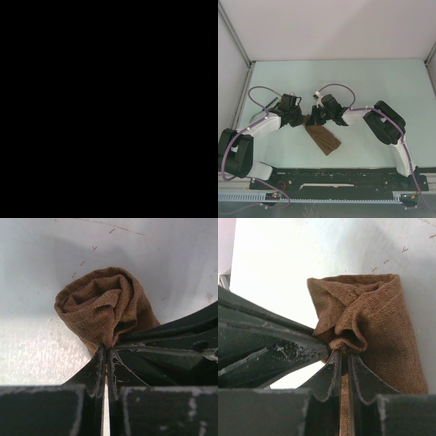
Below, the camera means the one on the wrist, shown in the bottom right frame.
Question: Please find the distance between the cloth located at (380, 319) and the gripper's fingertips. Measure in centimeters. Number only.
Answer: 4.7

